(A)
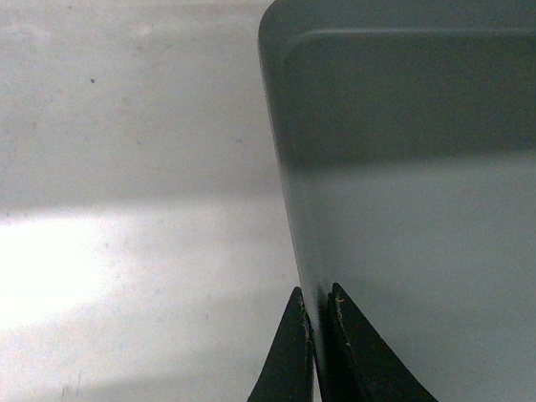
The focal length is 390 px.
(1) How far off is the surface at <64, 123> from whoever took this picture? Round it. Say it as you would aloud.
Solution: Nine inches.
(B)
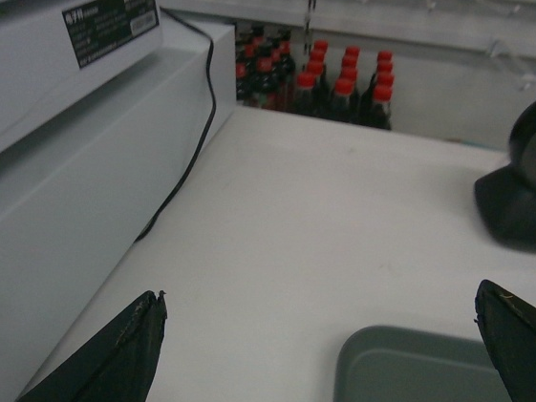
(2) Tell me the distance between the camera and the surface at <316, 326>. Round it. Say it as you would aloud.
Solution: Eleven inches.
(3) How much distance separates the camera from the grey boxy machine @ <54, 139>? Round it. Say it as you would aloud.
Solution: Ten inches.
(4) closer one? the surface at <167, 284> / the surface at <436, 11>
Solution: The surface at <167, 284>.
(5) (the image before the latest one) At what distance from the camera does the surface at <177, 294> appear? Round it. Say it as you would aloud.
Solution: Seven inches.
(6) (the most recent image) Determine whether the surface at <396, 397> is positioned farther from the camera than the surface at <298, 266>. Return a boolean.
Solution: False
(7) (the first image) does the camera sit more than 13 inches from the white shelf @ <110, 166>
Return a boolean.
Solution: False
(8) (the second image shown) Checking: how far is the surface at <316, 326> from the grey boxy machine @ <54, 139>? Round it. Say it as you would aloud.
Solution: Eight inches.
